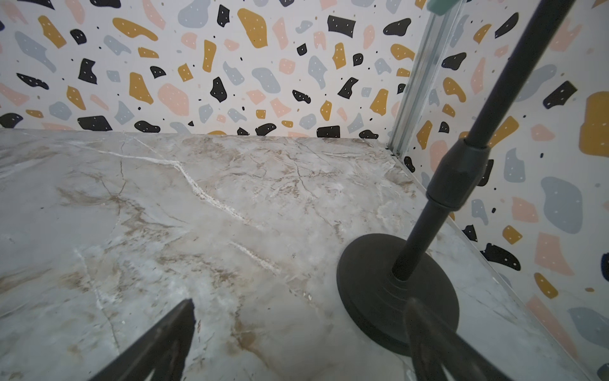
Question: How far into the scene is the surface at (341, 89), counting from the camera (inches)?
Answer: 17.8

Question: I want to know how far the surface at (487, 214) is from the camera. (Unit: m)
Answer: 0.323

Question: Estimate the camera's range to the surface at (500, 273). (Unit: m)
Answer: 0.302

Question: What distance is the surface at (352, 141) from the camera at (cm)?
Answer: 48.0

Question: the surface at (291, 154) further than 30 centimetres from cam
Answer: Yes

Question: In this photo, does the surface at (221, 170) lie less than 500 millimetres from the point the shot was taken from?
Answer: Yes

